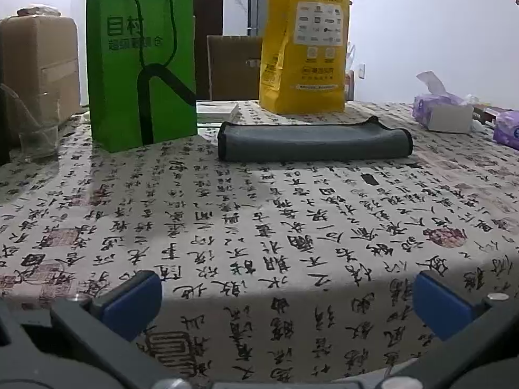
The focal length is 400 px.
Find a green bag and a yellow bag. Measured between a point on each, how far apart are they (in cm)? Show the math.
Green bag: at (139, 40), depth ≈ 57.4 cm
Yellow bag: at (303, 50), depth ≈ 82.4 cm
Offset in the image plane ≈ 27.8 cm
Depth offset = 82.4 - 57.4 = 25.0 cm
Straight-line distance = √(offset in the image plane² + depth offset²) = √(27.8² + 25.0²) = 37.4 cm
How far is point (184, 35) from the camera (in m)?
0.628
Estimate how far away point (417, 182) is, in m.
0.511
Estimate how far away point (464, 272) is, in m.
0.319
